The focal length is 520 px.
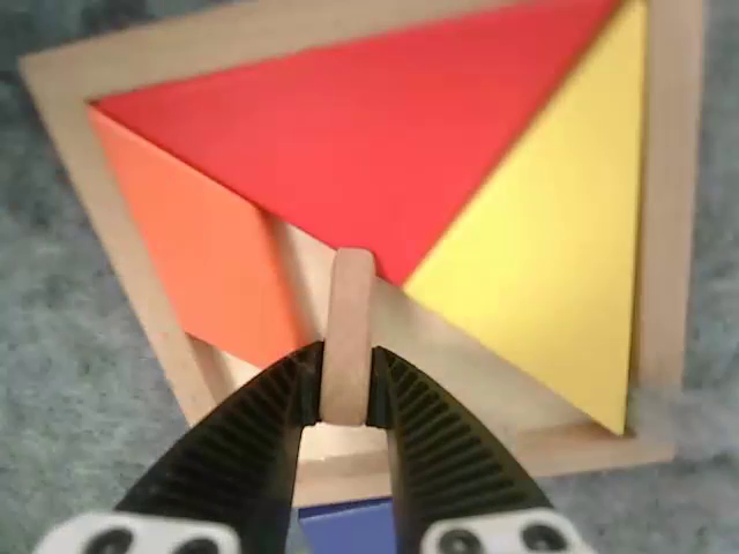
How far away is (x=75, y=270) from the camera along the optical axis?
0.126m

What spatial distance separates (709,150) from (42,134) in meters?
0.145

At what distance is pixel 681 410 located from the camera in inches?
5.74

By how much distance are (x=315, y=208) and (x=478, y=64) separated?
4.3cm

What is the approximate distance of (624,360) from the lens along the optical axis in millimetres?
129

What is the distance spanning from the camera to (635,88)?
0.102 m

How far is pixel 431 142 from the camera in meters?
0.107

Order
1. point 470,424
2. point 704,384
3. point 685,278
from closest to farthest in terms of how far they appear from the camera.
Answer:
point 470,424, point 685,278, point 704,384

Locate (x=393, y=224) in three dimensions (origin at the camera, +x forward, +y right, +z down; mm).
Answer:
(114, 6, -10)

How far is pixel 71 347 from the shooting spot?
13.6cm

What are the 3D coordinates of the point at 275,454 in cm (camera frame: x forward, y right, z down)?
(9.1, -1.5, 3.2)

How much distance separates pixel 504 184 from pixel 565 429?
73mm

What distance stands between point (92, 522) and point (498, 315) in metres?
0.089

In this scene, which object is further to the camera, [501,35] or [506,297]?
[506,297]

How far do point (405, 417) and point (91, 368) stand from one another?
0.289 feet

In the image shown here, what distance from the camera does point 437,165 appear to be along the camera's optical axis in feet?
0.356

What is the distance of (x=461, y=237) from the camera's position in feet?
0.377

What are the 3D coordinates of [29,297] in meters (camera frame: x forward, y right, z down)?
(0.129, -0.082, 0.006)

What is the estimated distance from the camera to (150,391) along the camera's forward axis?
14.2cm

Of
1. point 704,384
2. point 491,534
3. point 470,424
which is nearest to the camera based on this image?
point 491,534

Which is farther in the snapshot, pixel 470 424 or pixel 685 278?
pixel 685 278

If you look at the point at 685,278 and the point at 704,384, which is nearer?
the point at 685,278

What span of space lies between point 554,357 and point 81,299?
4.59 inches
